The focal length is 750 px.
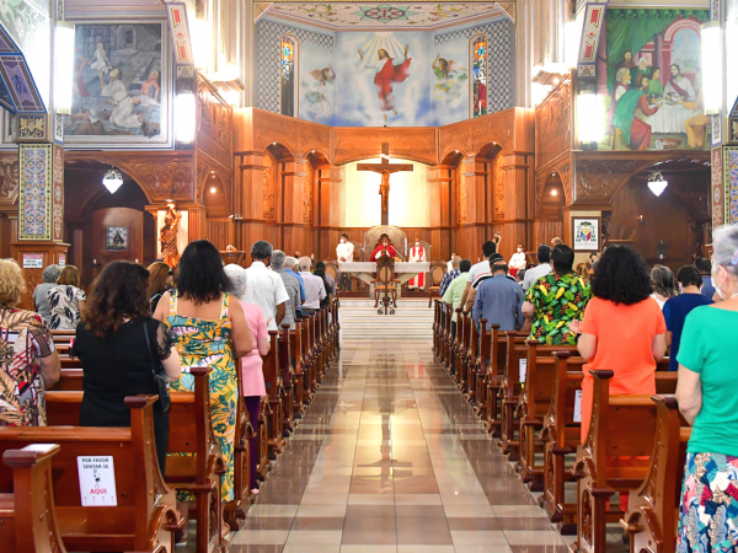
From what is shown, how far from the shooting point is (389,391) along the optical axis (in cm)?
943

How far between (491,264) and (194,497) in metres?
4.57

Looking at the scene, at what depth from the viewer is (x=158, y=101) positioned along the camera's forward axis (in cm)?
1678

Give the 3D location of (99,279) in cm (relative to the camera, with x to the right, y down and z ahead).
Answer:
(-116, 1, 323)

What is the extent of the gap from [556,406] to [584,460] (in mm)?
775

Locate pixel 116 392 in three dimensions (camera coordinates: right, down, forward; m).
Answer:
(-1.09, 0.50, 3.25)

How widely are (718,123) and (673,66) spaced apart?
5820mm

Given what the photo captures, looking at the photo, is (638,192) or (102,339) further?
(638,192)

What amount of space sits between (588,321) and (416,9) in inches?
762

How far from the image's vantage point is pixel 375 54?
2334 centimetres

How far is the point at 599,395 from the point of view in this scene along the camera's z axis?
12.1 feet

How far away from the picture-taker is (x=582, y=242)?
15.9 m

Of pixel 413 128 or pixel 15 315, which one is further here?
pixel 413 128

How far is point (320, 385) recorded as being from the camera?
9997mm

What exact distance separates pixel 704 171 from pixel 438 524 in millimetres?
18330

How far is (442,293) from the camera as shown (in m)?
12.4

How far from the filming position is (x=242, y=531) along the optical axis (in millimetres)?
4521

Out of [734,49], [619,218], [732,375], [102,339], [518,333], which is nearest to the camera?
[732,375]

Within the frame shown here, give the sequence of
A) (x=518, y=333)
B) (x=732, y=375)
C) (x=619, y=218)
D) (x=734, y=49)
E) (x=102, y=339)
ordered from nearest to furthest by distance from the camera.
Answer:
(x=732, y=375) < (x=102, y=339) < (x=518, y=333) < (x=734, y=49) < (x=619, y=218)

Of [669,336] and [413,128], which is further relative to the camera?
[413,128]

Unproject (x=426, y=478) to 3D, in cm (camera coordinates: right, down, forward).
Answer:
(43, 152, 563)

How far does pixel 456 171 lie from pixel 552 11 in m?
7.20

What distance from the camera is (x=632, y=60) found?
50.9 feet
